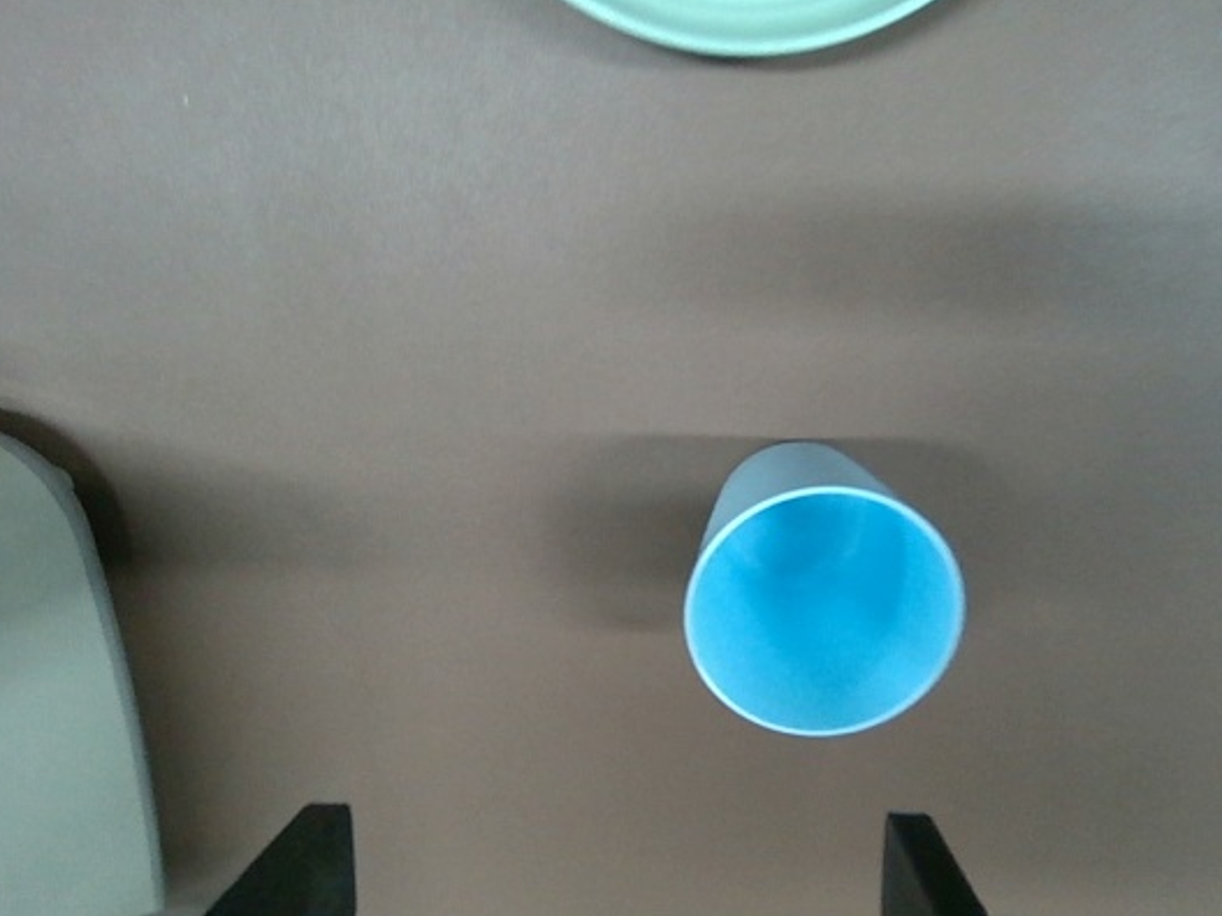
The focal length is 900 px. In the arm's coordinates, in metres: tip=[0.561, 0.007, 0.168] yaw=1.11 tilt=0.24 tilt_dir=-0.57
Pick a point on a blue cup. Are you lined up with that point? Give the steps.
Blue cup: at (822, 601)
Spot straight below the gripper: (660, 538)
Offset right in the picture: about 0.056 m
Offset up in the picture: about -0.017 m
Picture right, in the arm's axes = (cos(yaw), sin(yaw)) = (cos(1.11), sin(1.11)) = (0.445, 0.896)
Picture up, in the arm's axes = (-sin(yaw), cos(yaw)) = (-0.896, 0.445)
Move = offset right * picture right + offset up * picture up = 0.056 * (0.445, 0.896) + (-0.017) * (-0.896, 0.445) = (0.040, 0.043) m
New position = tip + move = (0.561, 0.007) + (0.040, 0.043) = (0.601, 0.050) m
Distance to move = sqrt(0.040^2 + 0.043^2) = 0.059 m
Lined up (within 0.02 m)? 0.059 >= 0.02, so no
